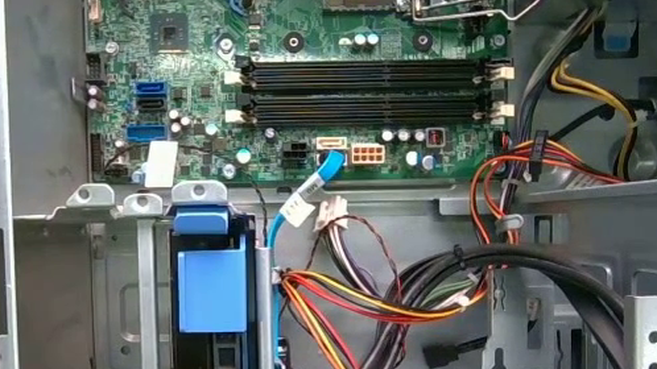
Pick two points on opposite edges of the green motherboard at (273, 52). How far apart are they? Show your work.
Real size ≈ 24.4 cm
Endpoints: (87, 52), (505, 52)
Apparent size = 505 − 87 = 418 px
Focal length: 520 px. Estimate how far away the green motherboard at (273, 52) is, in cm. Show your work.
Distance from the camera = focal length × real size / apparent size = 520 × 24.4 / 418 = 30.4 cm
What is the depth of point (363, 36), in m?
0.297
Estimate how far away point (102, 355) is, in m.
0.323
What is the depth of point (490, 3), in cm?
29.4
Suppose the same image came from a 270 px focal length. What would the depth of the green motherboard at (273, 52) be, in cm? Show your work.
Distance from the camera = focal length × real size / apparent size = 270 × 24.4 / 418 = 15.8 cm
